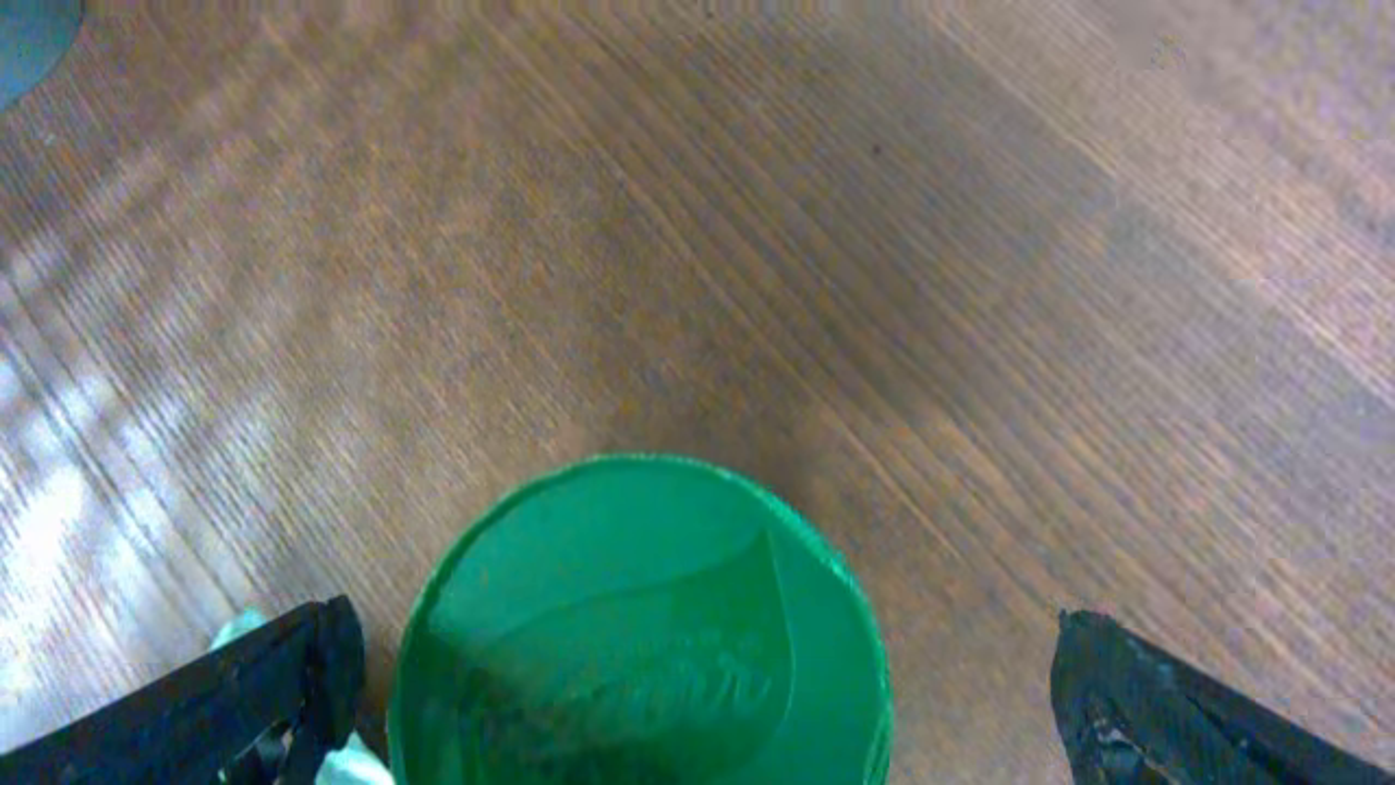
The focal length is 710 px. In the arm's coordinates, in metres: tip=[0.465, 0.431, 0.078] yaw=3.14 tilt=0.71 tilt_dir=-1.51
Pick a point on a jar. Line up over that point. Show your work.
Jar: at (644, 622)
Spot straight below the gripper: (689, 649)
Error right in the picture ≈ -0.006 m
Error up in the picture ≈ 0.004 m
Picture right, in the arm's axes = (cos(yaw), sin(yaw)) = (cos(3.14), sin(3.14)) = (-1.000, 0.002)
Picture up, in the arm's axes = (-sin(yaw), cos(yaw)) = (-0.002, -1.000)
Move = error right × picture right + error up × picture up = -0.006 × (-1.000, 0.002) + 0.004 × (-0.002, -1.000) = (0.006, -0.004) m
Target = tip + move = (0.465, 0.431) + (0.006, -0.004) = (0.471, 0.427) m
Distance to move = √(0.006² + (-0.004)²) = 0.007 m
Lined up to begin with (within 0.02 m)? 0.007 < 0.02, so yes
